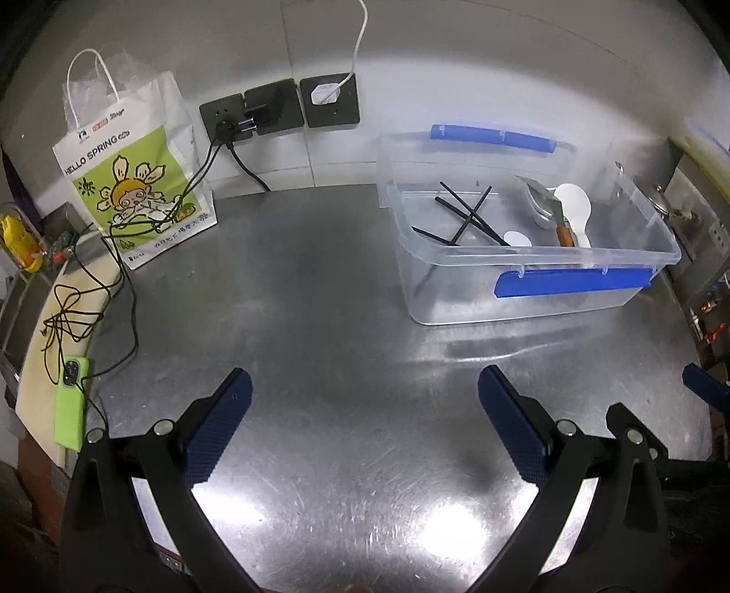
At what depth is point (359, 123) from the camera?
39.1 centimetres

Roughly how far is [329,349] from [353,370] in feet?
0.12

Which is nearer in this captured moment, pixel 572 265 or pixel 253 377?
pixel 572 265

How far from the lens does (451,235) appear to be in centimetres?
39.0

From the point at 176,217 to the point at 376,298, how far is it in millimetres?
356

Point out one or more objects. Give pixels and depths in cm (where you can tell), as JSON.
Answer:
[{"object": "metal spatula", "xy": [545, 201], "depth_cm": 34.8}, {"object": "white spoon", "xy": [576, 210], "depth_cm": 33.4}, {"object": "clear bin", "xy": [539, 283]}]

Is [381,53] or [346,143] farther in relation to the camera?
[346,143]

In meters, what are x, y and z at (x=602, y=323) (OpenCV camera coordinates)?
(0.337, 0.042, 0.289)

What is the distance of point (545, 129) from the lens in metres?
0.35

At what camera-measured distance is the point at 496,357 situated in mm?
283

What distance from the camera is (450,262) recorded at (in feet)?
0.66

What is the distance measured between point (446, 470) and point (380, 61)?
51.8cm

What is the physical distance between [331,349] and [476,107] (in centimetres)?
41.5

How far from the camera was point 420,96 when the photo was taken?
1.135 ft

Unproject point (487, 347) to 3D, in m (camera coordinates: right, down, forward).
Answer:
(0.139, 0.061, 0.291)

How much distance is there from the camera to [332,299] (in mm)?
342

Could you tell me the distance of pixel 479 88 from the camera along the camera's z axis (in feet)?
1.05

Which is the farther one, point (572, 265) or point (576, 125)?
point (576, 125)
